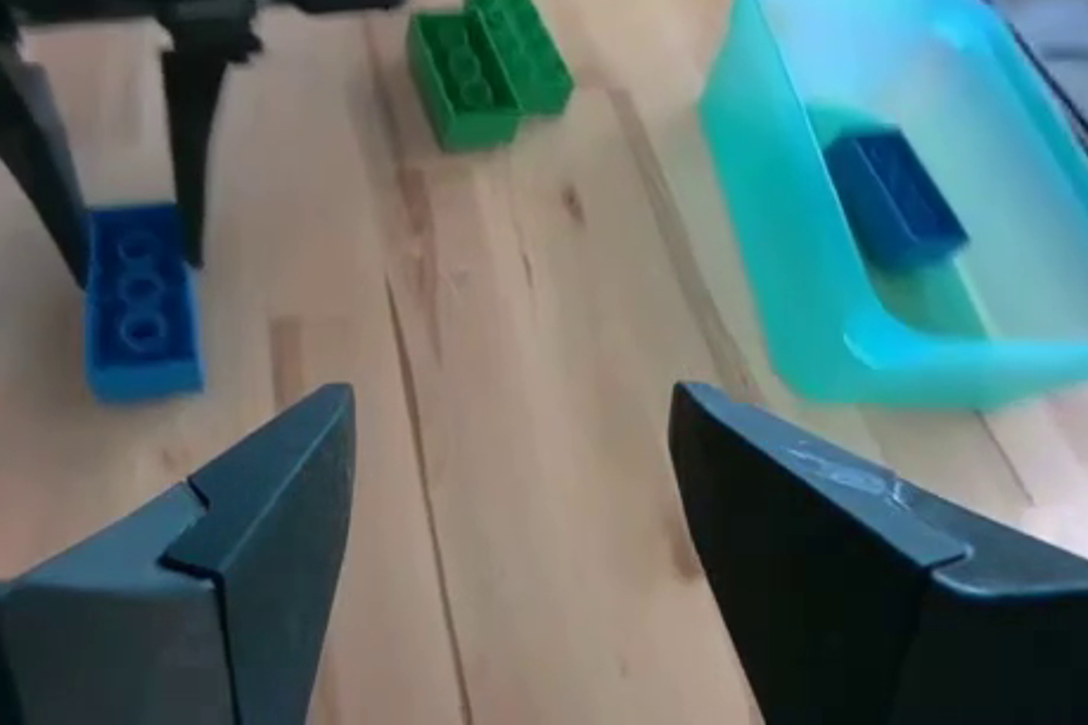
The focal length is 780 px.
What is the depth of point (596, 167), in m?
0.339
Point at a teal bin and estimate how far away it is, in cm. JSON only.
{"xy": [1046, 311], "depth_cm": 30.7}
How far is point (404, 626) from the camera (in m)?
0.226
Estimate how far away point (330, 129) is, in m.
0.321
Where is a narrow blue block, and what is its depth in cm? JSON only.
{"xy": [909, 231], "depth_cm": 32.0}
